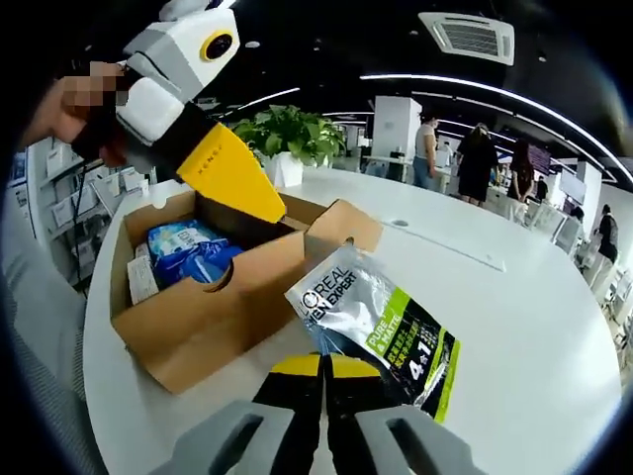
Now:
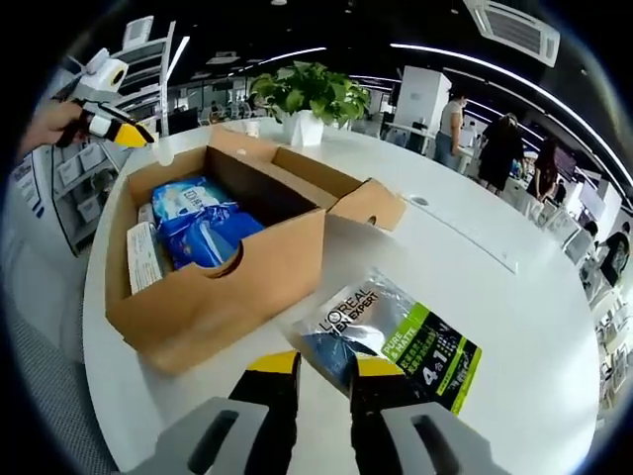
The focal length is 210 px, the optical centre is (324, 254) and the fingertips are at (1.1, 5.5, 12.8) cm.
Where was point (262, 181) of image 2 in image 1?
[247, 219]
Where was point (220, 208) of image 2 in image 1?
[212, 244]
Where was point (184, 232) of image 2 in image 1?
[180, 265]
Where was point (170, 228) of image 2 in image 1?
[167, 262]
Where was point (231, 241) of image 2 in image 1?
[224, 268]
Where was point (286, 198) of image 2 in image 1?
[269, 230]
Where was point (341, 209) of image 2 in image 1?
[317, 230]
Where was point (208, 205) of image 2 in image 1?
[200, 241]
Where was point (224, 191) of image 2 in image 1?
[214, 230]
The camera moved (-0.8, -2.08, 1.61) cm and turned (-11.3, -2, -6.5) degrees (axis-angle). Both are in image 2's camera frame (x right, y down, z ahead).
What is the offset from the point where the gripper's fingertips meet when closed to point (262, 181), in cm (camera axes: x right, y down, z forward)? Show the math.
Match in image 1: (247, 219)
Lens distortion: too large to triangulate
Depth ≈ 18.7 cm
Right of the camera ≈ -5.9 cm
Down from the camera ≈ -7.1 cm
Offset = (right, down, depth) − fingertips = (-5.9, -7.1, 18.7) − (1.1, 5.5, 12.8) = (-7.0, -12.6, 5.9) cm
Between the fingers? no
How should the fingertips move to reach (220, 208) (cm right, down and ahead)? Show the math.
Match in image 1: (212, 244)
Lens distortion: too large to triangulate
Depth ≈ 19.7 cm
Right of the camera ≈ -10.9 cm
Down from the camera ≈ -4.9 cm
Offset = (right, down, depth) − fingertips = (-10.9, -4.9, 19.7) − (1.1, 5.5, 12.8) = (-12.0, -10.4, 6.9) cm
Between the fingers? no
